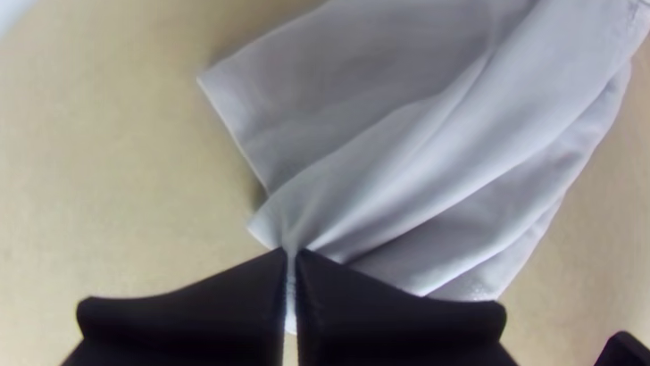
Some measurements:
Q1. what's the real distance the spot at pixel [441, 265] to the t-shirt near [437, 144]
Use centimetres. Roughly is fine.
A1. 6 cm.

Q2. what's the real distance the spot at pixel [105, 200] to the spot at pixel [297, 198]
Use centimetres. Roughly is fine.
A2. 9 cm.

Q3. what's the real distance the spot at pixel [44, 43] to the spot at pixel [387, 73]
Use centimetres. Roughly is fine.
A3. 23 cm.

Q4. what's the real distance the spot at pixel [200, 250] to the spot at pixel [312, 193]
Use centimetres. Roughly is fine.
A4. 5 cm.

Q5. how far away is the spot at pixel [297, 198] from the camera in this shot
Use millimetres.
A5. 129 mm.

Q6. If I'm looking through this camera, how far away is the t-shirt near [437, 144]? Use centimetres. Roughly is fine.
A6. 14 cm.

